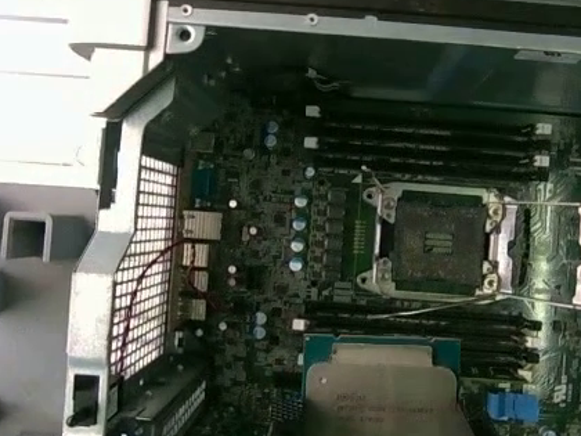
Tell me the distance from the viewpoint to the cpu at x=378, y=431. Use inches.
6.0 inches
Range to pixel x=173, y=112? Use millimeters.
254 millimeters
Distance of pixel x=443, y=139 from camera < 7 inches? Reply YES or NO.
NO
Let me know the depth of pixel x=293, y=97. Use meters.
0.359 meters
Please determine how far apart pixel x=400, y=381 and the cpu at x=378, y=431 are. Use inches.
0.6 inches
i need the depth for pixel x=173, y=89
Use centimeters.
23.4 centimeters
